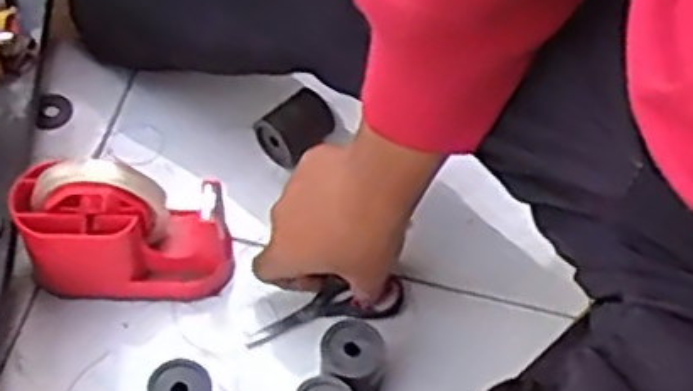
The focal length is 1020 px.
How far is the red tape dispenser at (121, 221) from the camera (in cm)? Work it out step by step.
Opposite edges: (15, 229), (229, 229)
Real size: about 15.3 cm
Size in the image = 229 - 15 = 214 px
Distance = focal length * real size / size in the image = 1020 * 15.3 / 214 = 72.9 cm
